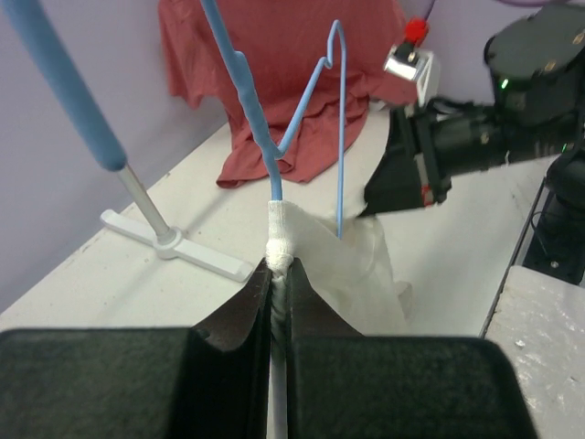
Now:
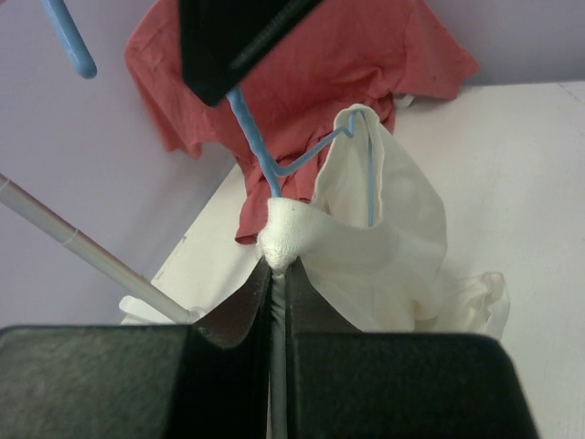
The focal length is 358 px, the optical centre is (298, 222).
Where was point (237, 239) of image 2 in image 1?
[217, 182]
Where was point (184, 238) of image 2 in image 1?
[168, 174]
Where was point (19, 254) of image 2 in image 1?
[28, 146]
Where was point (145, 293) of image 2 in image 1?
[141, 199]
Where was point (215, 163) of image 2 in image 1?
[208, 118]
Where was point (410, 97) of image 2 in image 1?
[383, 103]
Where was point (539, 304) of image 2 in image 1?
[436, 262]
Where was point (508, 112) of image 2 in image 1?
hidden
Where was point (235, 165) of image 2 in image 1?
[226, 124]
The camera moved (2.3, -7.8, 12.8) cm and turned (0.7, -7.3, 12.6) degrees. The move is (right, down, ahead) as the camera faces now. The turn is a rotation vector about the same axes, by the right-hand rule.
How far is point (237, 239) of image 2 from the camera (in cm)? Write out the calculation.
In image 1: (217, 182)
Lens distortion: small
Corrected for the turn = (217, 182) rotated by (-0.7, 7.3, -12.6) degrees = (257, 200)
Parallax in y = 200 - 239 = -39 px
Pixels from centre = 200 - 222 = -22 px
Depth = (focal length * move down - pixels from centre * move ahead) / parallax = (358 * (-7.8) - (-22) * 12.8) / (-39) = (-2792.4 - (-281.6)) / (-39) = -2510.8 / (-39) = 64.4 cm
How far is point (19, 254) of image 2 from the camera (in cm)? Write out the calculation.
In image 1: (28, 146)
Lens distortion: small
Corrected for the turn = (28, 146) rotated by (-0.7, 7.3, -12.6) degrees = (85, 207)
Parallax in x = 85 - 19 = 66 px
Pixels from centre = 85 - 298 = -213 px
Depth = (focal length * move right - pixels from centre * move ahead) / parallax = (358 * 2.3 - (-213) * 12.8) / 66 = (823.4 - (-2726.4)) / 66 = 3549.8 / 66 = 53.8 cm
